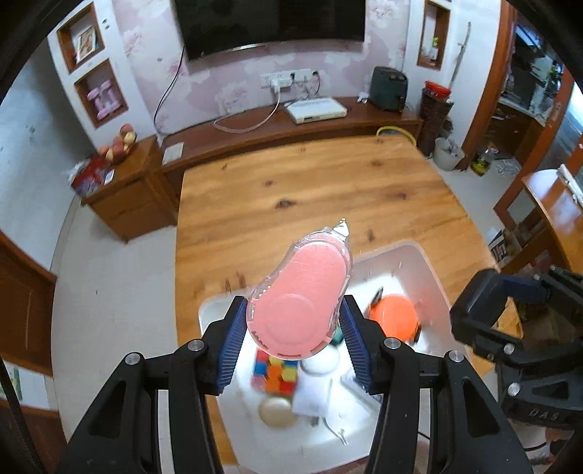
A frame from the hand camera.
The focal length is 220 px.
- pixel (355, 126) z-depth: 1.15 metres
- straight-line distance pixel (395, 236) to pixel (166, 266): 1.17 metres
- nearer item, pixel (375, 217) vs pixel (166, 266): pixel (375, 217)
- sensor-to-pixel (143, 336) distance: 0.91 metres
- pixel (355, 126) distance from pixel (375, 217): 0.99 metres
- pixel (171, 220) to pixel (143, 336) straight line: 0.71 metres
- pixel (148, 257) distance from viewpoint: 1.16 metres
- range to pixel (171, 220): 1.24 metres
